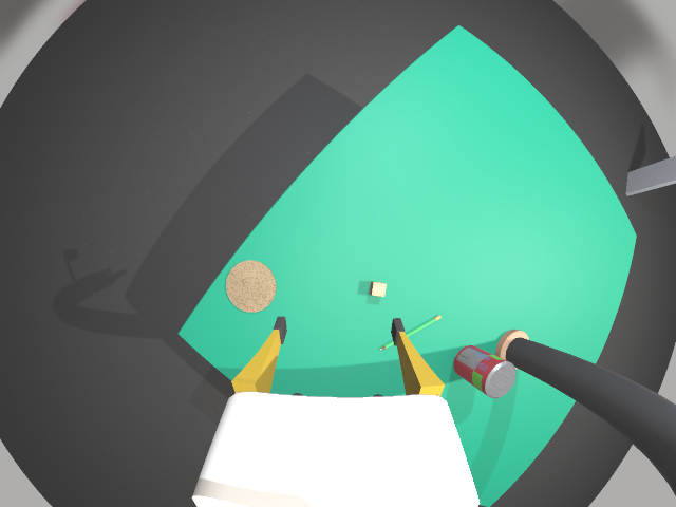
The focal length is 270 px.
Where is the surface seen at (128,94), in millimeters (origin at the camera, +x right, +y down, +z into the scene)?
(-1285, -974, 1076)

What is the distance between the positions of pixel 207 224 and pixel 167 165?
400mm

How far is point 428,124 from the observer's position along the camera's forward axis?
486mm

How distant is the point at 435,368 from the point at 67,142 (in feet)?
7.578

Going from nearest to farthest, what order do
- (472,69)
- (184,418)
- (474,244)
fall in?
(474,244), (472,69), (184,418)

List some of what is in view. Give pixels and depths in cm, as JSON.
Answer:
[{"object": "pencil", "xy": [415, 331], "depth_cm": 45.1}, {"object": "can", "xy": [485, 371], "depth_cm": 35.5}, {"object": "cube", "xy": [377, 288], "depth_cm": 43.5}, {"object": "coaster", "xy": [250, 286], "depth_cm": 43.8}]

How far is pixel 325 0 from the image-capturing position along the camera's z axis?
1204 millimetres

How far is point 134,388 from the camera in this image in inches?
38.94

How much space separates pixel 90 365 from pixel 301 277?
1.573 meters

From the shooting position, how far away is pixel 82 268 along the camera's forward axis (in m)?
1.002

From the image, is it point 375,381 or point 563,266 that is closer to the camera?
point 375,381

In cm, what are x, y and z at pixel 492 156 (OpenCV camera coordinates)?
(33.9, -21.2, 49.4)

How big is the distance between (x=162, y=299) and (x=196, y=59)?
1341 mm

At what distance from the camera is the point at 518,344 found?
42.5cm

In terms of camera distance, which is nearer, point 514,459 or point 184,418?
point 514,459

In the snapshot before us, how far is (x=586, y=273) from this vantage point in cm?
50.1

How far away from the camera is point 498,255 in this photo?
0.479m

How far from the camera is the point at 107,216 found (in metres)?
1.033
